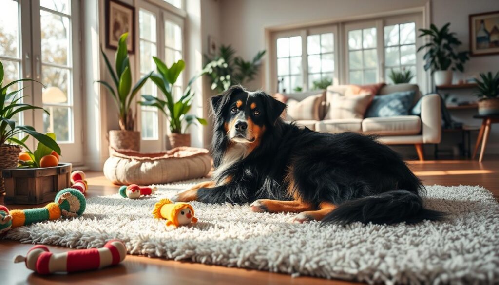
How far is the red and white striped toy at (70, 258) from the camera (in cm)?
101.2
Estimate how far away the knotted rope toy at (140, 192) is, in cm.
225.4
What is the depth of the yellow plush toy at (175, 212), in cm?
141.5
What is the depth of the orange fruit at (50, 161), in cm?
228.5
